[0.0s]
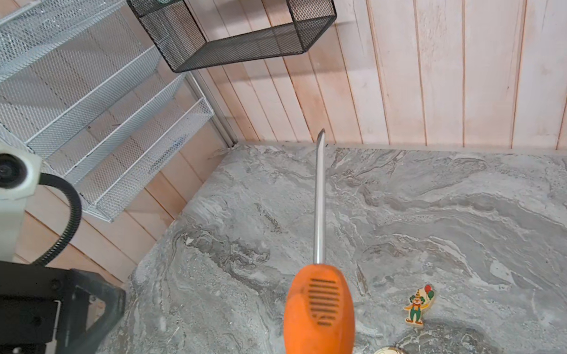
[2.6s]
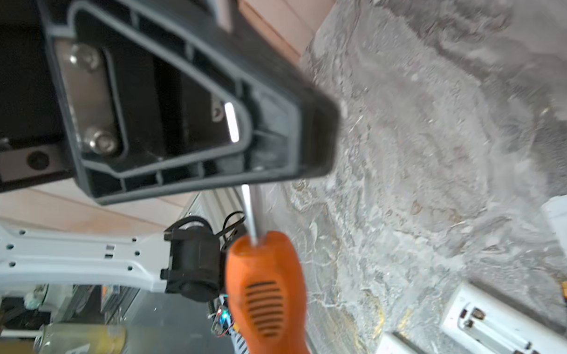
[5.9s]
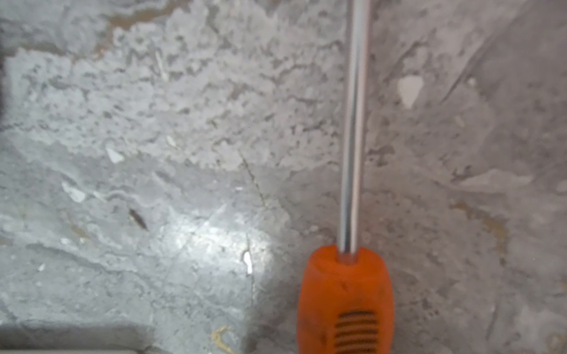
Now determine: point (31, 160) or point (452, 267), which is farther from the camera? point (31, 160)
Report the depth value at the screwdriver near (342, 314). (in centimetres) 6.5
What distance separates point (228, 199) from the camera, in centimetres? 8.4
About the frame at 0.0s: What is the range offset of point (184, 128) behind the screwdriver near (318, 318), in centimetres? 65.5
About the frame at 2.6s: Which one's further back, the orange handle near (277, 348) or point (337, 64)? point (337, 64)
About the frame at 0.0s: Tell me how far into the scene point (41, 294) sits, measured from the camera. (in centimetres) 22.2
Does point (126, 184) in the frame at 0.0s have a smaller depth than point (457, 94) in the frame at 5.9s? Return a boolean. false
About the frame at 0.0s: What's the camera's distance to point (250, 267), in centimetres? 56.7
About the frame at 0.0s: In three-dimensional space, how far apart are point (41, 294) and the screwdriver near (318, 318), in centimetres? 22.3
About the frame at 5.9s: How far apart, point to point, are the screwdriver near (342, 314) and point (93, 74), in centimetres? 8.1
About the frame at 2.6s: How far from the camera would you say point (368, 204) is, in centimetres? 39.3
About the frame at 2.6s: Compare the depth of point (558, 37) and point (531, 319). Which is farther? point (558, 37)
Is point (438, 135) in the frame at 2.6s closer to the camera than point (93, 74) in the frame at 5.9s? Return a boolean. false
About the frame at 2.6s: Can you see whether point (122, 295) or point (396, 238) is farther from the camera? point (122, 295)
